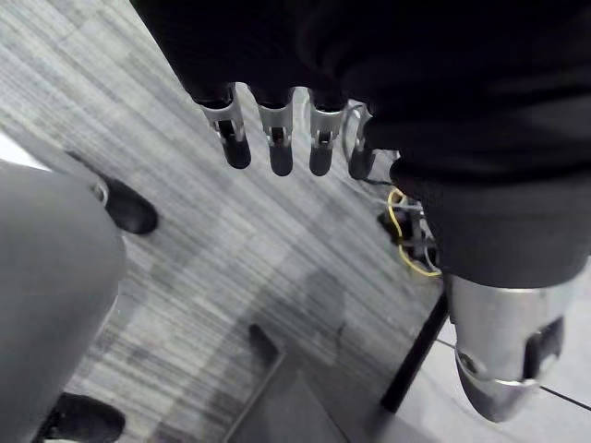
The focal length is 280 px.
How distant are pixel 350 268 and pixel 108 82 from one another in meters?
0.609

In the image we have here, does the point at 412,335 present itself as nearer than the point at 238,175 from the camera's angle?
No

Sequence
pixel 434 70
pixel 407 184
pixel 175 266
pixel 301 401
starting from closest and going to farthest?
1. pixel 434 70
2. pixel 407 184
3. pixel 301 401
4. pixel 175 266

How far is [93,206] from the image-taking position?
0.734 ft

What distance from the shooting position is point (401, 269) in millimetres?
741

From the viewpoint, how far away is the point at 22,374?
13.5 centimetres

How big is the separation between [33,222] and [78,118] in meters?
0.430

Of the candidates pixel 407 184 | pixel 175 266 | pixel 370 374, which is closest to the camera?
pixel 407 184

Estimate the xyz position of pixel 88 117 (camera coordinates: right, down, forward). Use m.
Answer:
(-0.366, -0.191, 0.468)

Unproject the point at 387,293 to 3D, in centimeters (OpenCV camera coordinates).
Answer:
(22.2, 16.9, 72.6)

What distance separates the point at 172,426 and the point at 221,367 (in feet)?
0.444

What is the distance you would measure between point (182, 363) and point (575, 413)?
0.685 metres

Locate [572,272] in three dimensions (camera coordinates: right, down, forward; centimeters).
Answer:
(6.5, 1.0, 6.6)

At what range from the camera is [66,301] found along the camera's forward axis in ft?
0.519

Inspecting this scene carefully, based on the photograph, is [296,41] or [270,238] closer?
[296,41]

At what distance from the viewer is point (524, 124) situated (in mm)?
46

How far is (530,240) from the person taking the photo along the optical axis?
5.8 centimetres

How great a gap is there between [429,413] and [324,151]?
0.692 meters

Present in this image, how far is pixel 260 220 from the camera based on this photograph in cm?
59.2

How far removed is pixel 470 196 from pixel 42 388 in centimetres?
22.4

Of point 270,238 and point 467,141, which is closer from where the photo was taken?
point 467,141

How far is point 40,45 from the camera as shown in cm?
44.1

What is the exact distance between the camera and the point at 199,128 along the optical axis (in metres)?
0.538
